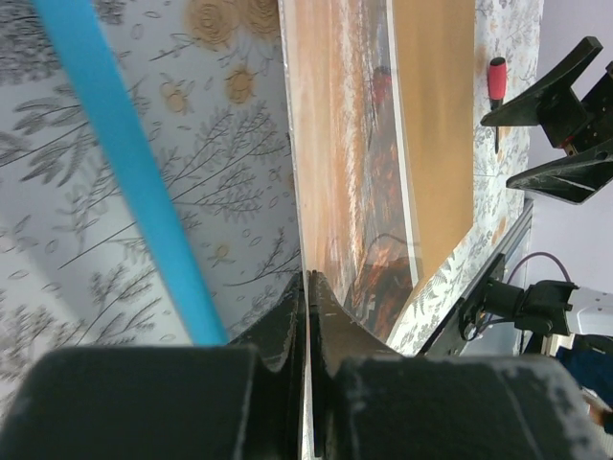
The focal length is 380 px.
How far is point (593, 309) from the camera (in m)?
0.571
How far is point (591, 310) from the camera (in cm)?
57.2
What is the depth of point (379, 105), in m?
0.314
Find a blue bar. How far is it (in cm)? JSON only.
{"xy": [71, 21], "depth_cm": 15.0}
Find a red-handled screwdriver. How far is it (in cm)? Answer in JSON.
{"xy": [496, 72], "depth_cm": 49.9}
